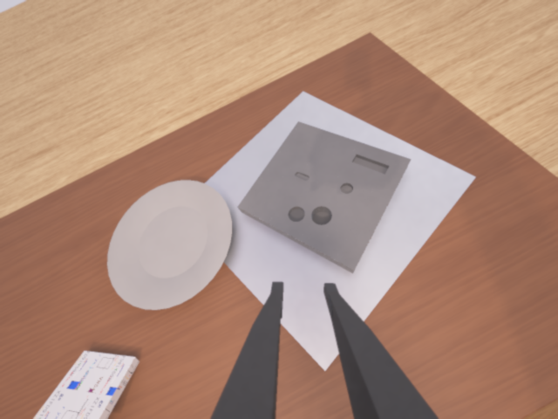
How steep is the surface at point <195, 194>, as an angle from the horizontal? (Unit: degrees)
12 deg
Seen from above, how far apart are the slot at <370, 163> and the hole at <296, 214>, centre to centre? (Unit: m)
0.134m
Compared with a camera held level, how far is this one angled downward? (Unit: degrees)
63 deg
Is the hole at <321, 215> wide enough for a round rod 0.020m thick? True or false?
true
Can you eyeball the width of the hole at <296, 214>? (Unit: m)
0.024m
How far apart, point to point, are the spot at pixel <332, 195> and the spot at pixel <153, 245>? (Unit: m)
0.296m
